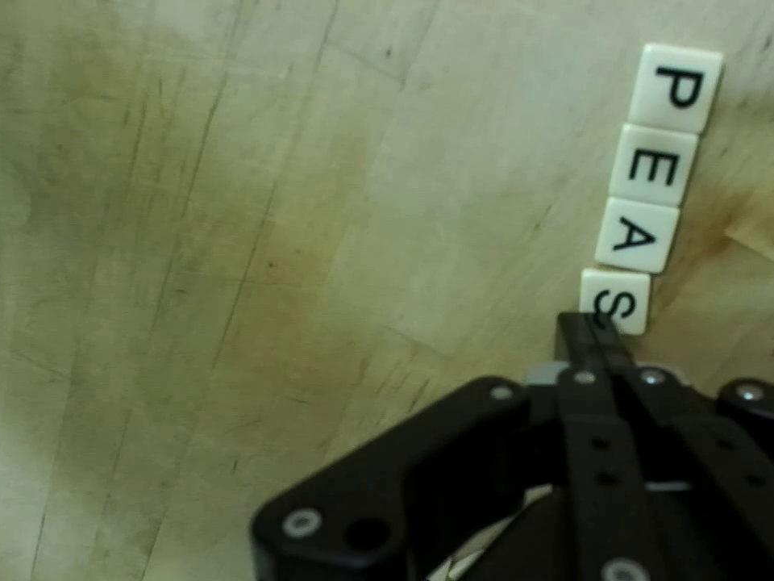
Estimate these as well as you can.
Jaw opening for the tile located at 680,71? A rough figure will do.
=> 2 cm.
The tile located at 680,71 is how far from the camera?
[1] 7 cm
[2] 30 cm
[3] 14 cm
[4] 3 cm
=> 3
